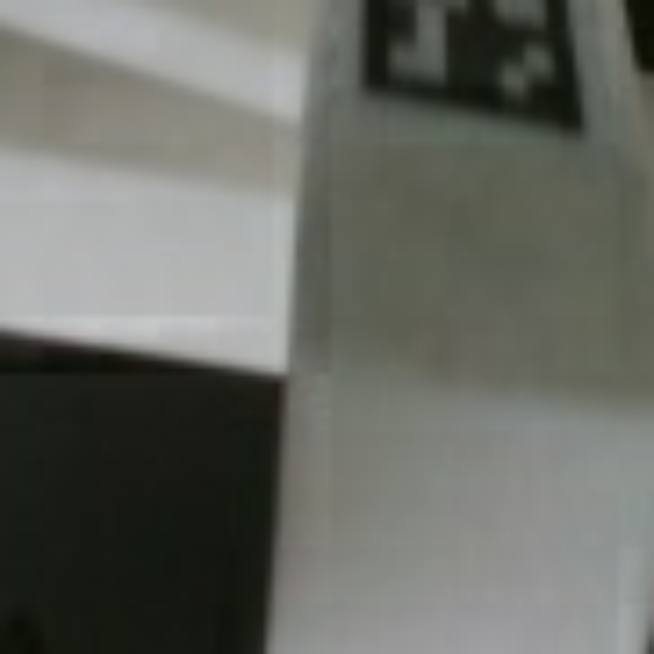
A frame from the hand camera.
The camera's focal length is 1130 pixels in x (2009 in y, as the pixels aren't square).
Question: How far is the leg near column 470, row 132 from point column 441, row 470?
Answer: Around 0.8 inches.

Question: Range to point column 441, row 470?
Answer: Estimated at 3.3 inches.

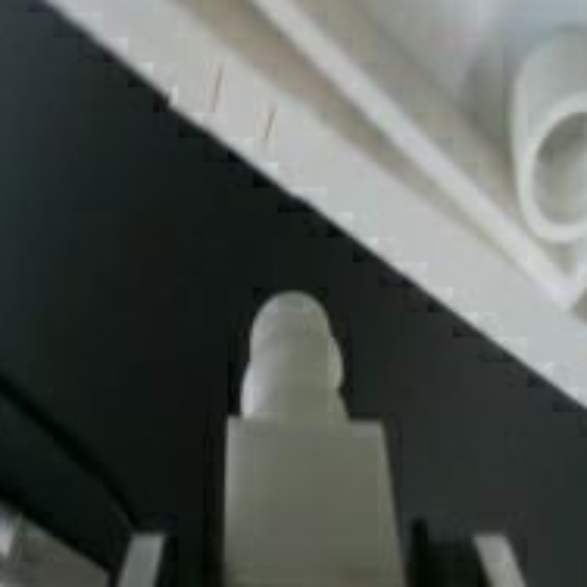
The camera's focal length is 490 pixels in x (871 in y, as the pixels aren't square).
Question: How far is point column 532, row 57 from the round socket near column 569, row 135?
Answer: Around 1.0 inches.

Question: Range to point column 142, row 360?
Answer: Estimated at 11.1 inches.

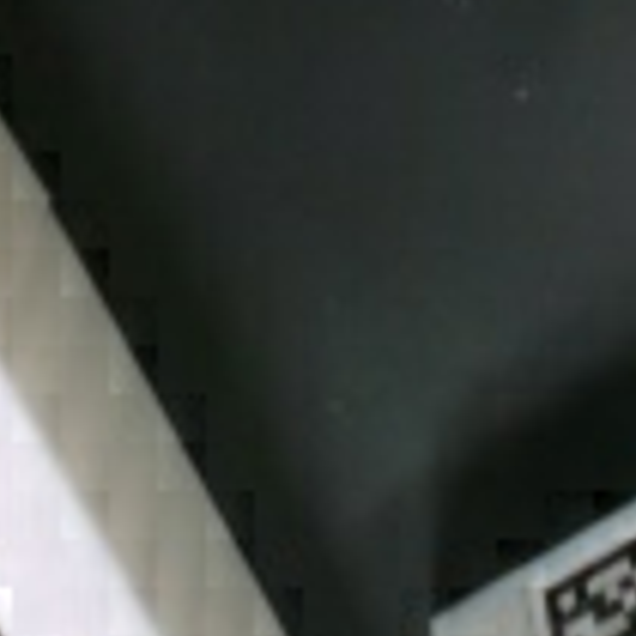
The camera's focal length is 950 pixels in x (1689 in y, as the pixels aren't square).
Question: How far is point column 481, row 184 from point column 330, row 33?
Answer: Around 1.1 inches.

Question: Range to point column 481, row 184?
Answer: Estimated at 6.2 inches.

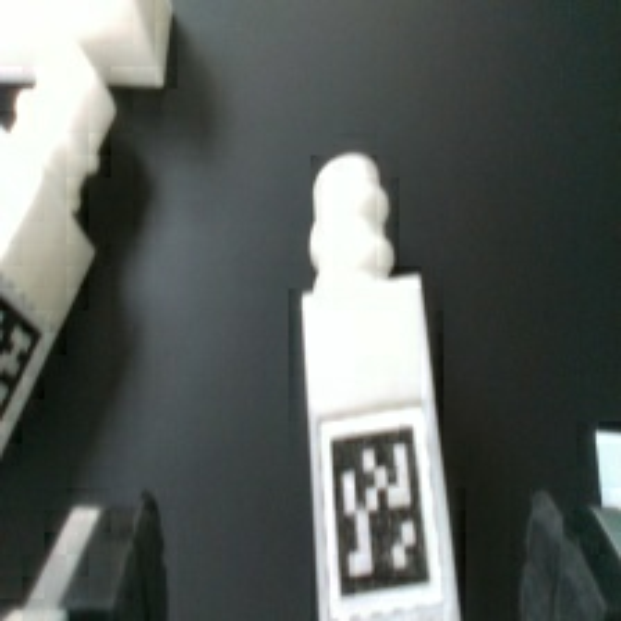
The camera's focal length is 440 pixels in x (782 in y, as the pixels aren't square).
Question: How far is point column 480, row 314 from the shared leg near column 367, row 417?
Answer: Around 2.2 inches.

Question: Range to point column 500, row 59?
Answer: Estimated at 6.3 inches.

